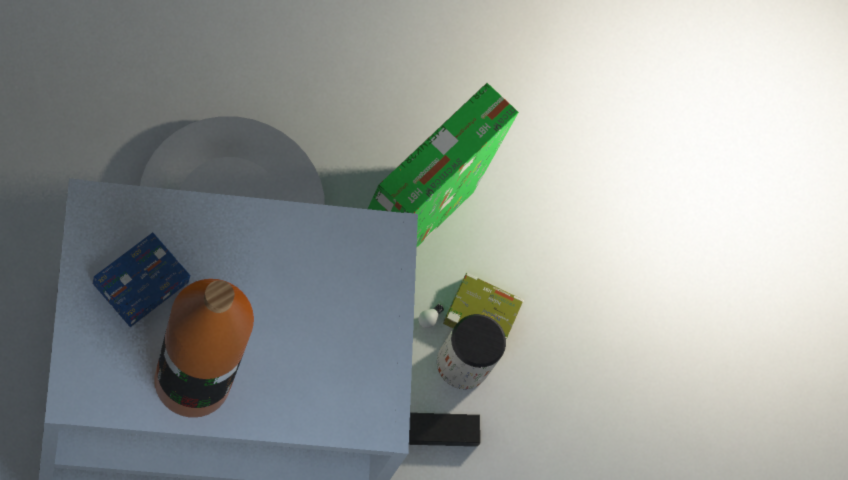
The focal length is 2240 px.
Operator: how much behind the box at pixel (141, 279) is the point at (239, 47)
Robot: About 0.58 metres
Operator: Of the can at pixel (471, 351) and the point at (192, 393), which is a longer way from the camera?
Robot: The can at pixel (471, 351)
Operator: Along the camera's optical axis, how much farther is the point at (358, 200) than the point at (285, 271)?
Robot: About 0.46 metres
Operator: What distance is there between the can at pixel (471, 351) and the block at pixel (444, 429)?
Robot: About 0.12 metres
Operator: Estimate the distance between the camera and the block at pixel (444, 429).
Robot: About 3.00 metres
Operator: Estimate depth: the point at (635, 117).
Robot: About 3.23 metres
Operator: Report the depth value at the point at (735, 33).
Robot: About 3.31 metres
